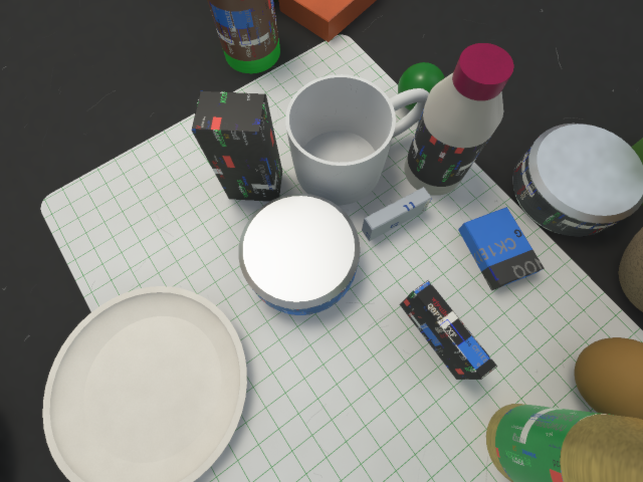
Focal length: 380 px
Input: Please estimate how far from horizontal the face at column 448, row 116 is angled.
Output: 63 deg
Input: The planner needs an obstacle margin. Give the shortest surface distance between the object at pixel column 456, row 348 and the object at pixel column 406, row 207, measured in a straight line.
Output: 5.2 centimeters
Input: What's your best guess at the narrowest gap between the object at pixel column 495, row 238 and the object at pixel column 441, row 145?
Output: 3.2 centimeters
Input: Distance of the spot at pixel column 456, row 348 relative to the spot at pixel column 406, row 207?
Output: 10.6 centimeters
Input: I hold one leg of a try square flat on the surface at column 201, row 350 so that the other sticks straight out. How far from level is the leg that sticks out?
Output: 90 deg
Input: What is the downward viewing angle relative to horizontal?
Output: 70 deg
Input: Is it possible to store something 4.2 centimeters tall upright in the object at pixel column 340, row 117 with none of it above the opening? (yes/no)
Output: Yes
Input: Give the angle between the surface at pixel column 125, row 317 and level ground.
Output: 26 deg
